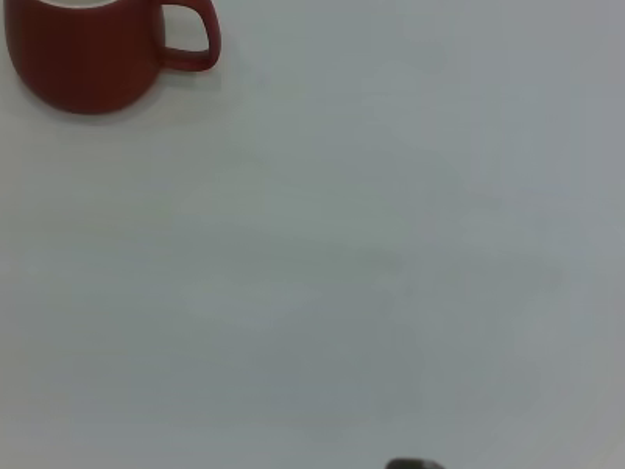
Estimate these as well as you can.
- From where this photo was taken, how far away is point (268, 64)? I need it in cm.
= 61.7
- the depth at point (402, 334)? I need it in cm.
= 52.5
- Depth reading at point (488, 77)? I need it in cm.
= 63.6
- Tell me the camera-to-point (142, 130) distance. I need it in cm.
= 57.6
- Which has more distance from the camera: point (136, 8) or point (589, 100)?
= point (589, 100)
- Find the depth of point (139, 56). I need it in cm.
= 55.5
